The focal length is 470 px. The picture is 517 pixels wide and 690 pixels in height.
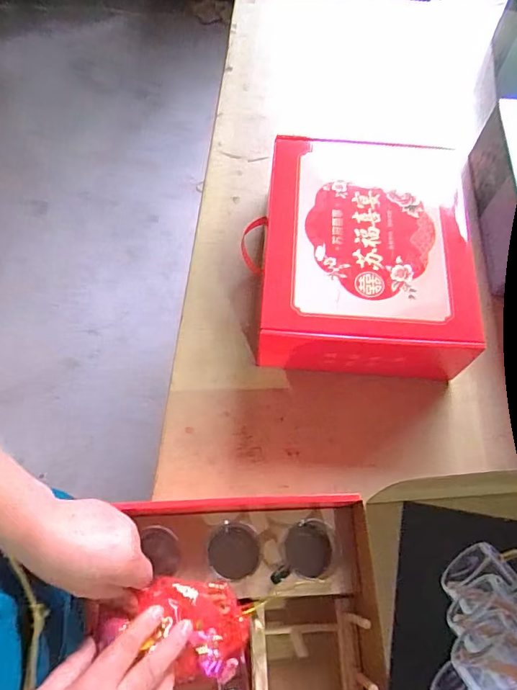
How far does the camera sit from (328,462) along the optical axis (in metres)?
0.63

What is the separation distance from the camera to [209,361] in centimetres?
68.7

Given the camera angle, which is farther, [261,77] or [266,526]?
[261,77]

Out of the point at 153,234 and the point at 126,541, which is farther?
the point at 153,234

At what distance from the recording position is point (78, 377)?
1388 millimetres

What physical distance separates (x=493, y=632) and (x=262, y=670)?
241mm

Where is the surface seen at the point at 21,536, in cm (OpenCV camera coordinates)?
(-19.3, 15.6, 38.6)

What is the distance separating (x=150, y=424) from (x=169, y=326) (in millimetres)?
315

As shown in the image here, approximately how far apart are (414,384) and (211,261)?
36.1cm

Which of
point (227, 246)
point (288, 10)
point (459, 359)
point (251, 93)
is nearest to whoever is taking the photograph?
point (459, 359)

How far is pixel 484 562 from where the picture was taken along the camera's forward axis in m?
0.46

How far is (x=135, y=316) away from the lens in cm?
150.2

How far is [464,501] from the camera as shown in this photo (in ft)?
1.59

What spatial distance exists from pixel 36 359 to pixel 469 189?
1205 mm

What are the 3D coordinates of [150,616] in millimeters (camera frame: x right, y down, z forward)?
(-98, 244, 428)

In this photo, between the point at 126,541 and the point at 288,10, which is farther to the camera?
the point at 288,10

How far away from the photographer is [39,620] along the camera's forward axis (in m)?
0.40

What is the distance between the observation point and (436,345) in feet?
1.92

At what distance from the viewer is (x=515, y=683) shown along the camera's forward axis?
41.2 centimetres

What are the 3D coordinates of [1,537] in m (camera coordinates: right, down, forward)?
(-0.209, 0.156, 0.385)

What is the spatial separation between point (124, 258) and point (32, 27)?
1.27m

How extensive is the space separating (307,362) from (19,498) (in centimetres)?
39.2

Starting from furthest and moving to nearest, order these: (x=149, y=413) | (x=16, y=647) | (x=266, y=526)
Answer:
(x=149, y=413) > (x=266, y=526) > (x=16, y=647)
